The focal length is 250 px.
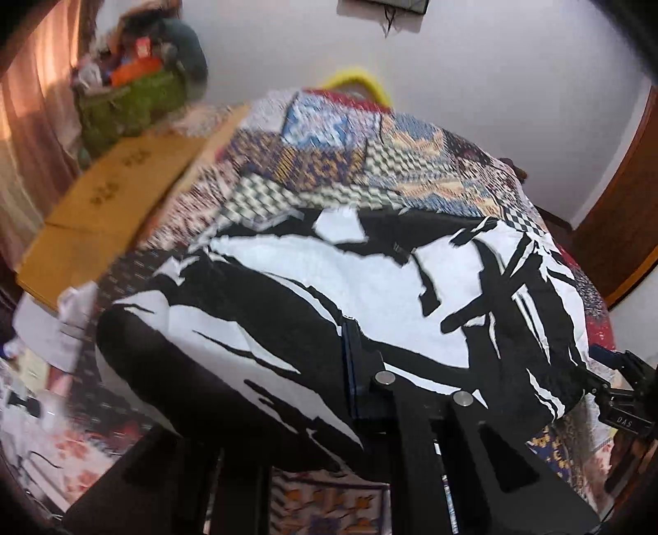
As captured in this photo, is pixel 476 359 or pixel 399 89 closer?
pixel 476 359

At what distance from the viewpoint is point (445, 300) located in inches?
7.69

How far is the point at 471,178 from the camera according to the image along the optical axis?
498 millimetres

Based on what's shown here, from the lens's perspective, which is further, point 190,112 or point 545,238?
point 190,112

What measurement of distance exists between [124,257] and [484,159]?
77.7cm

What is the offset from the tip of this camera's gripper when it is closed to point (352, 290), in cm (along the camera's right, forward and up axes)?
(1.6, 4.9, 1.7)

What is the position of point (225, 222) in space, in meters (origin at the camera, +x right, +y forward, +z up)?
(-0.150, 0.337, 0.062)

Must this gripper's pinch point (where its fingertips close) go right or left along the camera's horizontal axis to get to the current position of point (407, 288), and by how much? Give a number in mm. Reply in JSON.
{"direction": "right", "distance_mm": 62}

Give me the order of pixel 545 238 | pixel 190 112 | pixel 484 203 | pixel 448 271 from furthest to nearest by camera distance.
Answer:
pixel 190 112 > pixel 484 203 > pixel 545 238 > pixel 448 271

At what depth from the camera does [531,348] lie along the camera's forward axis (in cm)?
17.7

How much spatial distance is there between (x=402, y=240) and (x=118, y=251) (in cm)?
41.6

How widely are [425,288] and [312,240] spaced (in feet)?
0.330

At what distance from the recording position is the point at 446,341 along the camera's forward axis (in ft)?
0.552

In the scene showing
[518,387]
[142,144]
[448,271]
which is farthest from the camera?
[142,144]

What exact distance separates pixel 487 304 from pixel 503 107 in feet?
5.019

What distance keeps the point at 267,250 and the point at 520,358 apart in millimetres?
237

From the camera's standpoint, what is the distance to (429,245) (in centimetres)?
23.3

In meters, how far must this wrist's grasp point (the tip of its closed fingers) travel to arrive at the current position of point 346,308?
0.039

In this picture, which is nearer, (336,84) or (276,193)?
(276,193)

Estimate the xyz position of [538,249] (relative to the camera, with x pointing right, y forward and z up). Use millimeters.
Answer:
(284, 260, 22)

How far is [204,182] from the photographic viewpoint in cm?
36.0

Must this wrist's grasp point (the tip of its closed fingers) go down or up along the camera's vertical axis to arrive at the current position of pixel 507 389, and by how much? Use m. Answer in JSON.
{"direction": "down", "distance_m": 0.063}

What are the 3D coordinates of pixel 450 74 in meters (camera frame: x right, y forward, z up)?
(0.641, 0.944, 1.016)

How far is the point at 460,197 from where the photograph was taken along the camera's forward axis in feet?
1.208

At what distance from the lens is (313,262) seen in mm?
186

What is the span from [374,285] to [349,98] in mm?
605

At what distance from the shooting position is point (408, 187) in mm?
411
